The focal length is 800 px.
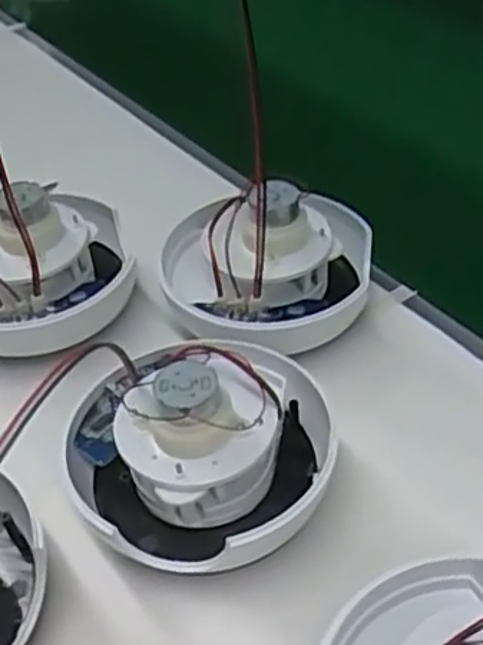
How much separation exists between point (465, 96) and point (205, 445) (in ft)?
2.496

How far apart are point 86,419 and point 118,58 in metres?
1.040

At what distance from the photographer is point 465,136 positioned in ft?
3.205

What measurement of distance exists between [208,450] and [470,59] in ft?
2.417

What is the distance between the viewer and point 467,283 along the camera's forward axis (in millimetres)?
1079

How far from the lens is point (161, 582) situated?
1.002 feet

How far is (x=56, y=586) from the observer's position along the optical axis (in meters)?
0.312

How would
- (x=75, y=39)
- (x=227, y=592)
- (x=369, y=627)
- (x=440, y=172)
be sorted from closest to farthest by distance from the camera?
(x=369, y=627) < (x=227, y=592) < (x=440, y=172) < (x=75, y=39)

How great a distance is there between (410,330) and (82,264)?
0.572ft

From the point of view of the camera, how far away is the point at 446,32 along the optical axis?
87.8 cm

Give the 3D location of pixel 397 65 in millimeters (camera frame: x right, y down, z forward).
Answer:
(177, -290, 925)

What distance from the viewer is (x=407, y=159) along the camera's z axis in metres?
1.010

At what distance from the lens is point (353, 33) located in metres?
0.900

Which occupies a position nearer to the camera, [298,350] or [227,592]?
[227,592]

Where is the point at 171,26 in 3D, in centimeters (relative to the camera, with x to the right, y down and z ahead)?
(-9.9, -41.8, 116.9)

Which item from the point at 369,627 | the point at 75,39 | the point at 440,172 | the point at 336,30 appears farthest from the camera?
the point at 75,39

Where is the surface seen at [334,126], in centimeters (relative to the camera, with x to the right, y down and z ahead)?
(11.9, -24.9, 104.1)

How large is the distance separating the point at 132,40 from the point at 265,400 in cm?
103.7

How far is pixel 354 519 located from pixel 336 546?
0.018m

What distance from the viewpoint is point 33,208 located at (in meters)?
0.400

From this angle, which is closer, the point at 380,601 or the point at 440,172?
the point at 380,601

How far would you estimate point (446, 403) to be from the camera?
0.382 metres

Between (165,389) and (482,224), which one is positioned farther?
(482,224)
